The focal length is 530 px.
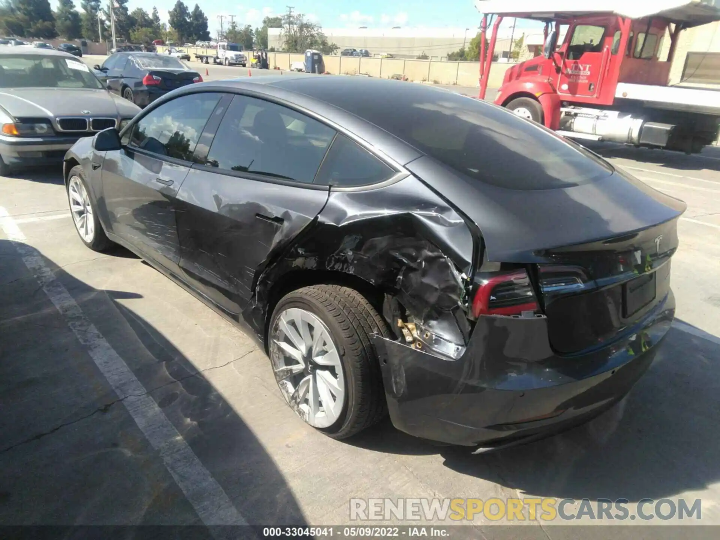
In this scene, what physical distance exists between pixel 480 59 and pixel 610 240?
1212 cm

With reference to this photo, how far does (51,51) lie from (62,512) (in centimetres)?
880

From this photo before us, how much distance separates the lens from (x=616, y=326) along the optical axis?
2.29 metres

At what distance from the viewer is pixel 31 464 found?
2.46 m

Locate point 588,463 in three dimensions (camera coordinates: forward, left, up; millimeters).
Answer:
(2605, -1125, -954)

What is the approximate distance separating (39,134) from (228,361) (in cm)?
540

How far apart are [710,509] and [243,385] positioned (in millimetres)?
2411

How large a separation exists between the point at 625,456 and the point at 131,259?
13.7 ft

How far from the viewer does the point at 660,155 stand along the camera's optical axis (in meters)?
12.4

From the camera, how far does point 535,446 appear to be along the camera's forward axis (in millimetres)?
2705

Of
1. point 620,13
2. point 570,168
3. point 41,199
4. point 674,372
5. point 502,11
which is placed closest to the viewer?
point 570,168

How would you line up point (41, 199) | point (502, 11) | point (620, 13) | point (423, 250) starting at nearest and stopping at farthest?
point (423, 250) < point (41, 199) < point (620, 13) < point (502, 11)

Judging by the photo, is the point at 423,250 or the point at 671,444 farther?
the point at 671,444

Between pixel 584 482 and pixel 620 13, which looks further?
pixel 620 13

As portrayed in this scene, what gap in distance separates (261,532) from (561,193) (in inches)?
76.2

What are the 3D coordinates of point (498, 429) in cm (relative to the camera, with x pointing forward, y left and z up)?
(211, -55, -64)

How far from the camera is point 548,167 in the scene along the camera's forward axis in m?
2.60

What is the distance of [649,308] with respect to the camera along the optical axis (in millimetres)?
2498

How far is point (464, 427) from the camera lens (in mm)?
2154

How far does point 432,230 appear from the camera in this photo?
213cm

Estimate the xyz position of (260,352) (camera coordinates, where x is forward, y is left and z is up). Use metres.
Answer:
(3.49, 0.66, -0.55)

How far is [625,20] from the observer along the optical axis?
10312mm

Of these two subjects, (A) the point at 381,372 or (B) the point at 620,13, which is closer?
(A) the point at 381,372
